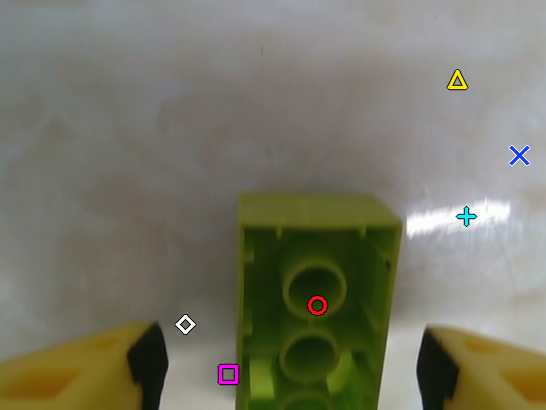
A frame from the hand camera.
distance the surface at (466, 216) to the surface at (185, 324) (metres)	0.077
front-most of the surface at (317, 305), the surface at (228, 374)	surface at (317, 305)
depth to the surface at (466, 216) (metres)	0.105
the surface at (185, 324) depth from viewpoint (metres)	0.109
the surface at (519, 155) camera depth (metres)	0.101
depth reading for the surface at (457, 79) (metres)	0.094
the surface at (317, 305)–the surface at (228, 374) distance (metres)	0.040
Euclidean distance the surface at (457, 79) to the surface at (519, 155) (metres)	0.026
